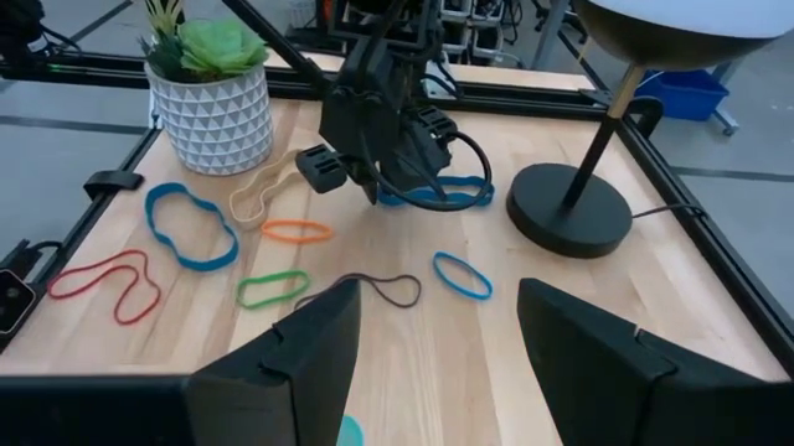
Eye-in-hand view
[request] If the camera pans right, does the lamp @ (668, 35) leave the frame earlier or later than whatever is at the centre right now?
[reply] later
[request] Which half of the photo should I crop off to keep the lamp, right or left?
[reply] left
